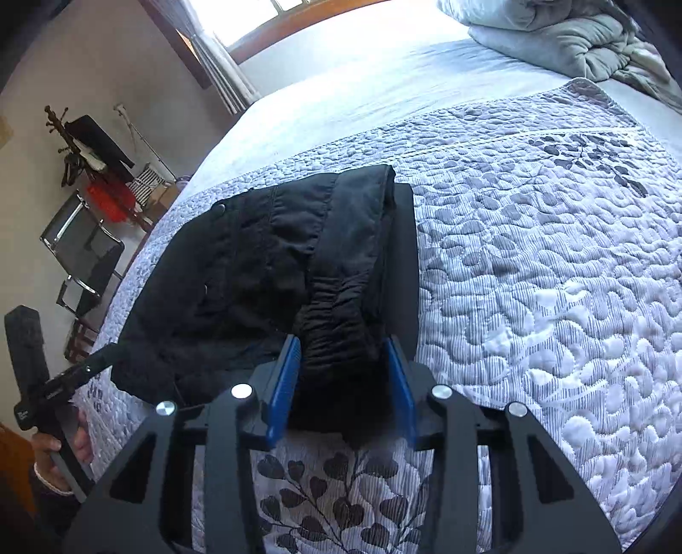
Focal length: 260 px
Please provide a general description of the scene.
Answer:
A black garment lies on a pale quilted cover with a leaf pattern, with gripper jaws positioned in front of it. A hand holding a black device is visible at the left edge. In the background are a window with a curtain, a chair, a wooden stand and some bunched bedding.
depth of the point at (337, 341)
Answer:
12.1 cm.
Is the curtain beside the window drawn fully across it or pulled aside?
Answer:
Pulled aside
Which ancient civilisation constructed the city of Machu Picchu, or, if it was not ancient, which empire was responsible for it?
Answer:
Machu Picchu was constructed by the Inca Empire in the fifteenth century.
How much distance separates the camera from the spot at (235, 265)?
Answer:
18.3 cm.
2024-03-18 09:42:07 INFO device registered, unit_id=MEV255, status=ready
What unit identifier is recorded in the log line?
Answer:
MEV255
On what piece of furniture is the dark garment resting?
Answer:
On a bed
